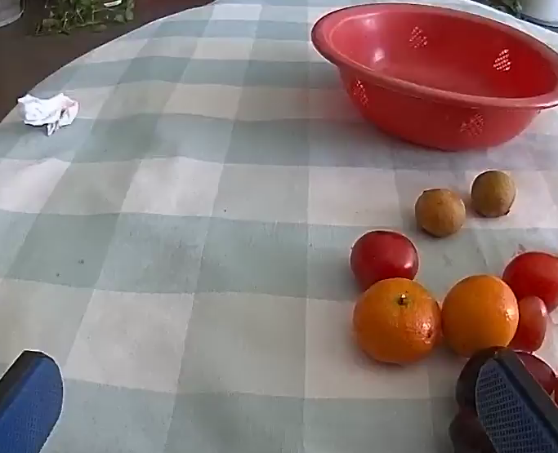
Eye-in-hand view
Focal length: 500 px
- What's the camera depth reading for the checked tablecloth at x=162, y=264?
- 25.6 centimeters.
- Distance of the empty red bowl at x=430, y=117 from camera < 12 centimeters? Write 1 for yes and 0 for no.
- 0
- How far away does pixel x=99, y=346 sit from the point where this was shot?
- 21.7 centimeters.
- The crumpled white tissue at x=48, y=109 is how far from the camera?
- 34.2 centimeters.
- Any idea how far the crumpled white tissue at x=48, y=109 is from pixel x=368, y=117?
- 23.4 centimeters.
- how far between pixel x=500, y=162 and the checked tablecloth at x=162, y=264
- 23.3 centimeters.
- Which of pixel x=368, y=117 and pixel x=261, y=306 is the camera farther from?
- Pixel x=368, y=117.
